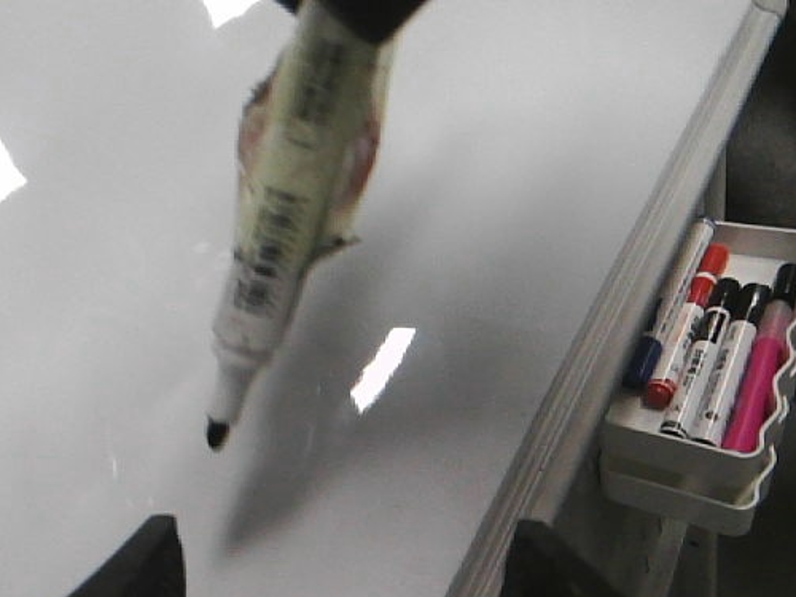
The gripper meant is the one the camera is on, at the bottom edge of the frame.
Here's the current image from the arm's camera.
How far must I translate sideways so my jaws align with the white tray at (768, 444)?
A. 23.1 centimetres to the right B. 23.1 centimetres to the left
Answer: A. 23.1 centimetres to the right
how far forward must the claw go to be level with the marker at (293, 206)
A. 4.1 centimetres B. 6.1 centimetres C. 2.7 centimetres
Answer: B. 6.1 centimetres
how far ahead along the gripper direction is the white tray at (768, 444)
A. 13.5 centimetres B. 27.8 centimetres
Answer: B. 27.8 centimetres
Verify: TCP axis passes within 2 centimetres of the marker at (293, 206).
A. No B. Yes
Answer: A. No
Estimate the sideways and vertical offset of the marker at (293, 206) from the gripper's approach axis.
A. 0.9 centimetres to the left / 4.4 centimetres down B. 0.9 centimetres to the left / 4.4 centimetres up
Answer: B. 0.9 centimetres to the left / 4.4 centimetres up
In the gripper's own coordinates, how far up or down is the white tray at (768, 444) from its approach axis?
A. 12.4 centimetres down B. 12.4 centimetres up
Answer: A. 12.4 centimetres down
